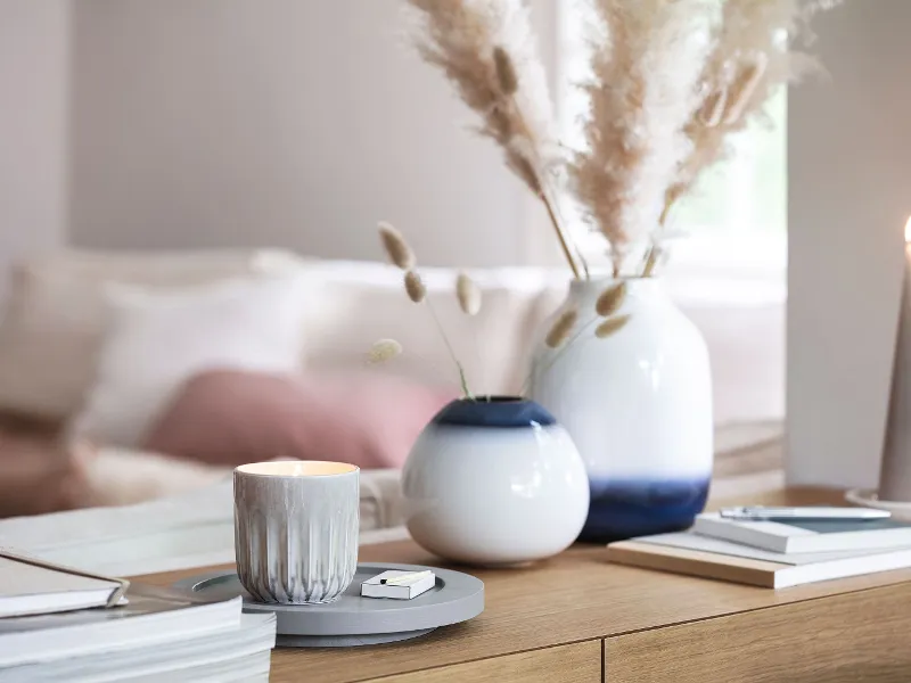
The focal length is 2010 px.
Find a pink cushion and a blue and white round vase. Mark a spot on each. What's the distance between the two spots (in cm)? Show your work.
Pink cushion: pixel (296, 418), depth ≈ 287.0 cm
Blue and white round vase: pixel (633, 409), depth ≈ 172.9 cm
Difference in the image plane ≈ 38.3 cm
Depth difference = 287.0 − 172.9 = 114.1 cm
Total distance = √(difference in the image plane² + depth difference²) = √(38.3² + 114.1²) = 120.4 cm
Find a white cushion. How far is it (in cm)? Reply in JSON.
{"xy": [186, 346], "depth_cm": 332.6}
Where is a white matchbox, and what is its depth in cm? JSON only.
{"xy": [396, 589], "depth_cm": 139.7}
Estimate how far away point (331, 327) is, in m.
3.340
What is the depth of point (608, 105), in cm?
170.2
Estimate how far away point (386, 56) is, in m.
3.876
